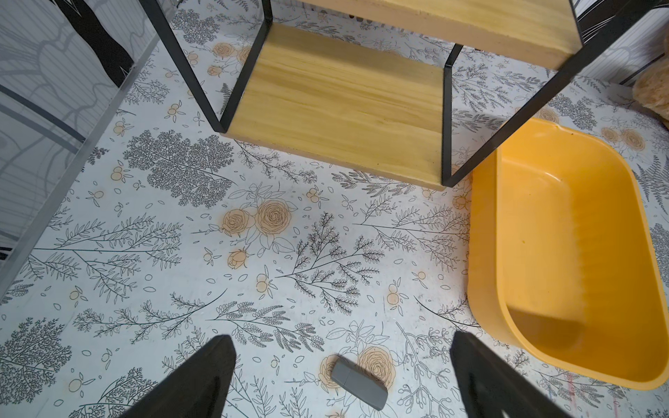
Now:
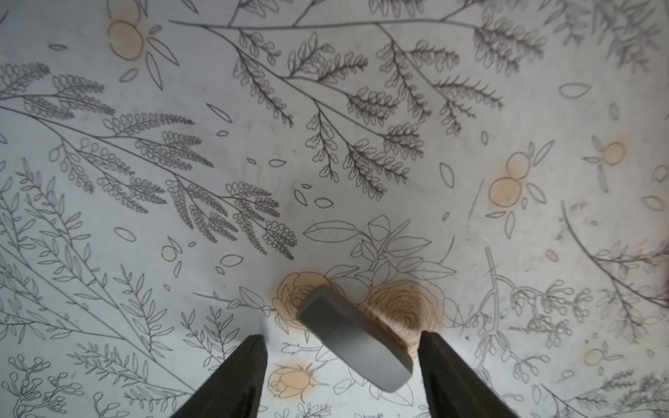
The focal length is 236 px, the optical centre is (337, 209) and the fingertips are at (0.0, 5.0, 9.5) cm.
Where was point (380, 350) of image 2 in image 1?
[369, 383]
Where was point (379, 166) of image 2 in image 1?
[347, 302]
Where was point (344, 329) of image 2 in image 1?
[353, 376]
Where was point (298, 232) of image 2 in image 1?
[323, 337]
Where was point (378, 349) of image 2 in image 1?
[368, 383]
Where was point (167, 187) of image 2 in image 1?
[273, 333]
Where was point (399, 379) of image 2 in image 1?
[384, 401]
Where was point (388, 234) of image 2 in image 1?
[357, 328]
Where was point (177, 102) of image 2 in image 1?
[277, 301]
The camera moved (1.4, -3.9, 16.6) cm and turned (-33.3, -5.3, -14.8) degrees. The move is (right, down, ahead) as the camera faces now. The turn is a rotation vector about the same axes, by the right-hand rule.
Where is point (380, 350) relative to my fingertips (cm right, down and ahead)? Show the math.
Same point in image 1: (369, 383)
Lens distortion: small, but non-square pixels can throw off triangulation
Depth ~ 9.5 cm
Right of the camera ~ 1.7 cm
Down from the camera ~ 5.3 cm
From the fingertips = (right, down, depth) - fingertips = (1.7, 5.3, 9.5) - (0.0, 5.0, 9.5) = (1.7, 0.3, 0.0) cm
Would closing now pinch that exact spot? yes
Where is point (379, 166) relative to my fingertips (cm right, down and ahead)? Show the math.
Same point in image 1: (347, 302)
Lens distortion: small, but non-square pixels can throw off triangulation
Depth ~ 8.4 cm
Right of the camera = (x - centre x) * depth / focal length = (379 - 337) * 8.4 / 236 = 1.5 cm
Down from the camera = (y - centre y) * depth / focal length = (166 - 209) * 8.4 / 236 = -1.5 cm
From the fingertips = (right, down, depth) - fingertips = (1.5, -1.5, 8.4) - (0.0, 5.0, 9.5) = (1.5, -6.5, -1.1) cm
Would closing now pinch that exact spot? no
